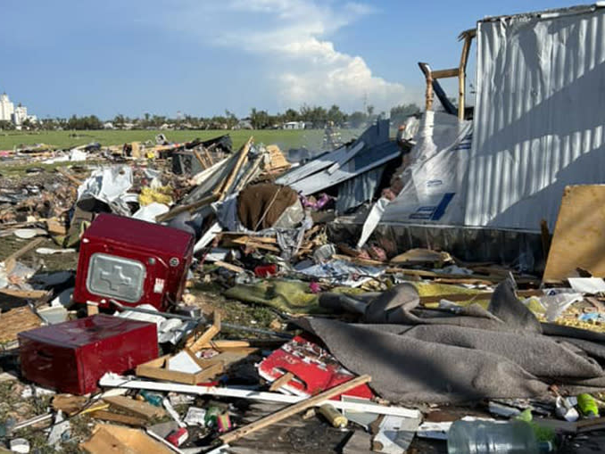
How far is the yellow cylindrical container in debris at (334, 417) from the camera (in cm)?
398.4
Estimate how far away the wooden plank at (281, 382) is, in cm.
422.3
